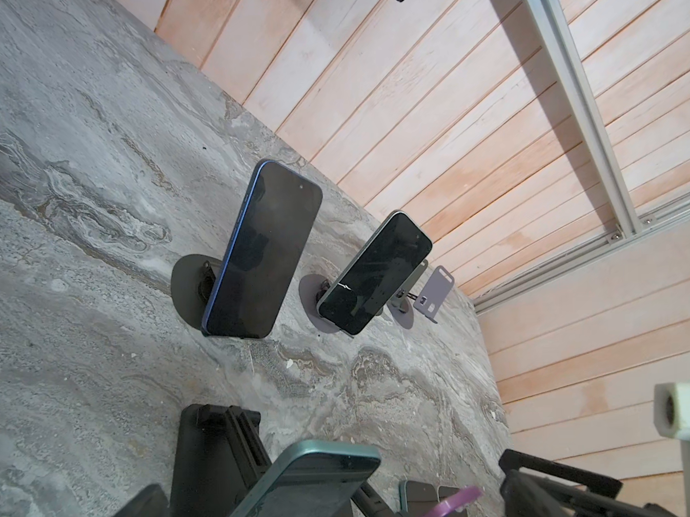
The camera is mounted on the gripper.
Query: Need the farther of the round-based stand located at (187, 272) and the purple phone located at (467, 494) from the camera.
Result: The round-based stand.
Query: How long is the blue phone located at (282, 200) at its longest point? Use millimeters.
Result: 140 millimeters.
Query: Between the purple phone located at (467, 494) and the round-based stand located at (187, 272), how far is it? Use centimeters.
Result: 29.7 centimeters.
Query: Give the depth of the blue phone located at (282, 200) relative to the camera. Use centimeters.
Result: 28.0 centimeters.
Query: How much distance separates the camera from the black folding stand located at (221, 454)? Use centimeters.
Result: 28.2 centimeters.
